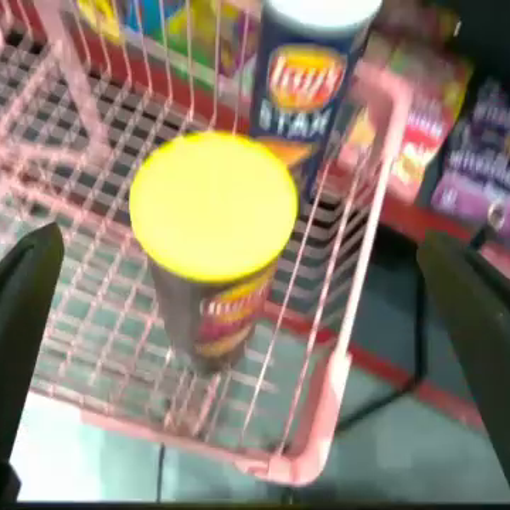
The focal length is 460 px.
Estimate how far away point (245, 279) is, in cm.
19.7
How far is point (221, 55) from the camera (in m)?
0.607
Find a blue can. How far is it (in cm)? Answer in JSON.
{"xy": [312, 29], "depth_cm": 25.6}
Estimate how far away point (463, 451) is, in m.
0.988
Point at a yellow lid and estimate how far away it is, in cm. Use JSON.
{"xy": [214, 193], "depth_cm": 20.0}
